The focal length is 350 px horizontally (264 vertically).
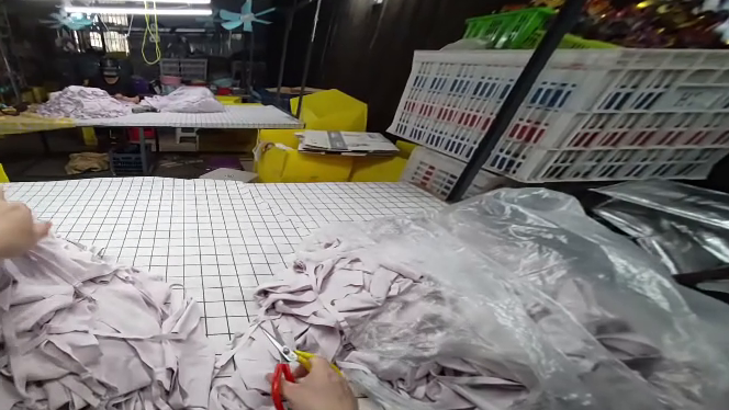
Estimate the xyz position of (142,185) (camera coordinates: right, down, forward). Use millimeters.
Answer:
(-740, -112, 1052)

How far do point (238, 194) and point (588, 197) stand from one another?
115.0 cm

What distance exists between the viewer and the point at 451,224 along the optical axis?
843 mm

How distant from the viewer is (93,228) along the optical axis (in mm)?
722

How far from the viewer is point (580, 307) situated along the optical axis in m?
0.605

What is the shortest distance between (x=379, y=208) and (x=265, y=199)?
360 millimetres

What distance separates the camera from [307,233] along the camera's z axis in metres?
0.939

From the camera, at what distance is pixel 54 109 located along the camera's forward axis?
2004 millimetres

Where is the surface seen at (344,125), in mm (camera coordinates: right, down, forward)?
(-144, -682, 2474)

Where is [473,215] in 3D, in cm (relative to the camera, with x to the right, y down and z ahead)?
(18.6, 3.2, 80.8)

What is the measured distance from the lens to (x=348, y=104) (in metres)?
2.532

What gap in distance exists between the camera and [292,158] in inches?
76.26

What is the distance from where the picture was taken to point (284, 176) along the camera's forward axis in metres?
1.962

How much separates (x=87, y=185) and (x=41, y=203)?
0.206 meters

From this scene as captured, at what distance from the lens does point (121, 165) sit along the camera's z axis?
255.1 cm
